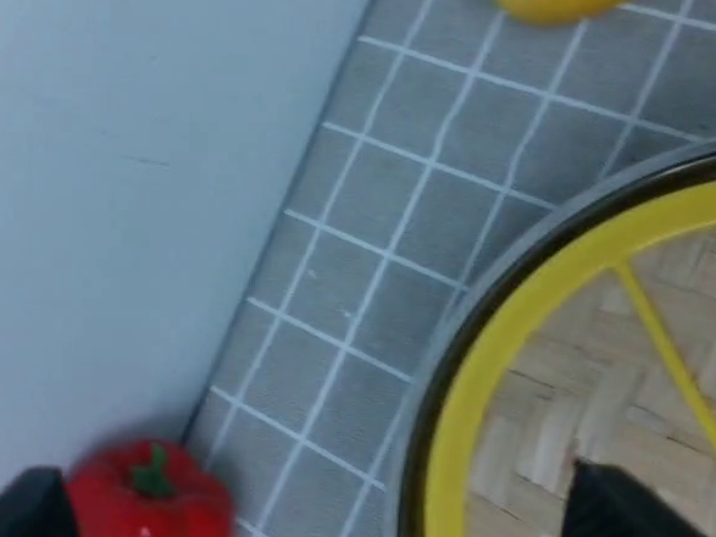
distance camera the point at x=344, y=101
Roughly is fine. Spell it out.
fifty-two centimetres
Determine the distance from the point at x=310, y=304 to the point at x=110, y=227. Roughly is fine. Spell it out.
ten centimetres
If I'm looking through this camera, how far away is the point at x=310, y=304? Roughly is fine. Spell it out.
fifty centimetres
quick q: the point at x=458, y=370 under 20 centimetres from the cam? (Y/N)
N
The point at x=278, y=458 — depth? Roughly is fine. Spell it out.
fifty centimetres
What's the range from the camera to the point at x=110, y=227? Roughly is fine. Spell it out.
forty-six centimetres
